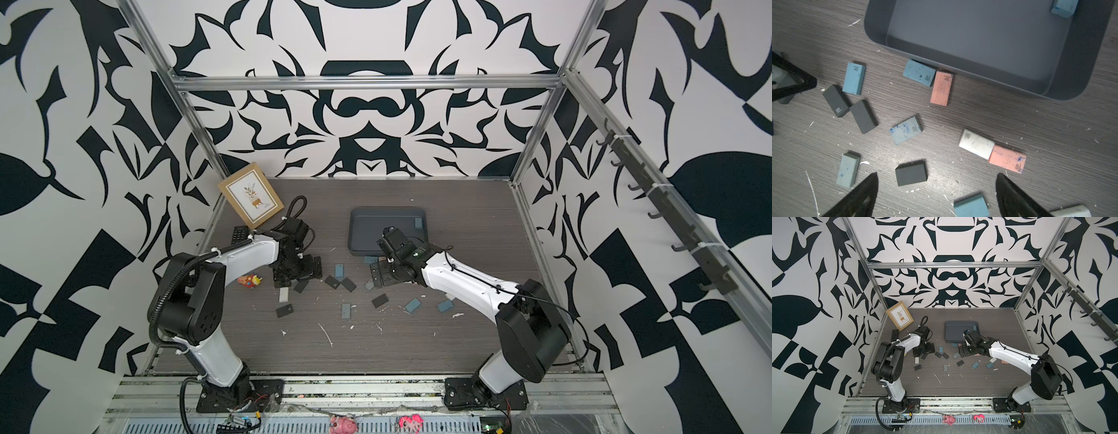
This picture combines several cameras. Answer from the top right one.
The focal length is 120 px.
Aligning with the storage box at (x=876, y=24). Lateral correction? Vertical correction? Left: 0.09 m / up: 0.11 m.
Is it a move to the right to line the TCP up with the black eraser at (x=911, y=175)? Write 1 for yes and 0 for no. 0
In the approach direction, what's the distance between the fingertips and the storage box at (x=876, y=24)? 0.14 m.
how far forward must the claw go to be level with the black eraser at (x=911, y=175) 0.06 m.
